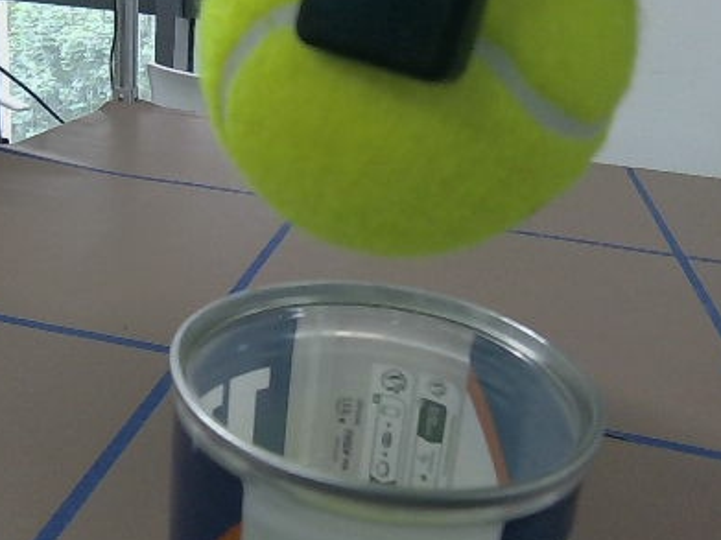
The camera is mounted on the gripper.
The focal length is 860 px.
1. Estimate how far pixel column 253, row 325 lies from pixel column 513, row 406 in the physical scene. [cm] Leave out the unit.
5.2
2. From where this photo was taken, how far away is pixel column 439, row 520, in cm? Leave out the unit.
12.4
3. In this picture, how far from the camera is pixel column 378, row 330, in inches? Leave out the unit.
6.8
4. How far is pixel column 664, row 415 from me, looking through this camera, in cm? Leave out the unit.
60.4
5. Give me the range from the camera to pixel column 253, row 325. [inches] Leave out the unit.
6.6
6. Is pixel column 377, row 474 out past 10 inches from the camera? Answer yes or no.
no
